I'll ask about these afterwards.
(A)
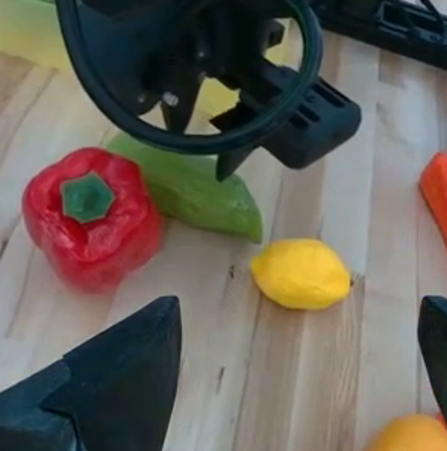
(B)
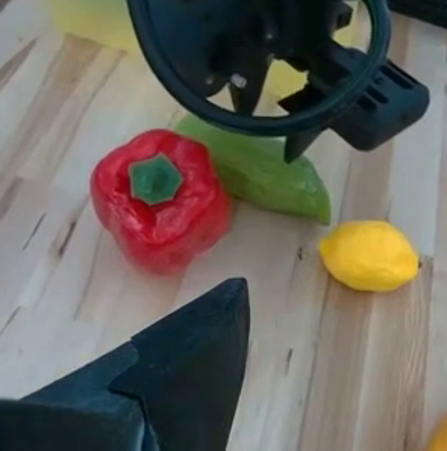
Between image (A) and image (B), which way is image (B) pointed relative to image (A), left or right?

Left.

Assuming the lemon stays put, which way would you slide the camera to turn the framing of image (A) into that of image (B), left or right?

Left.

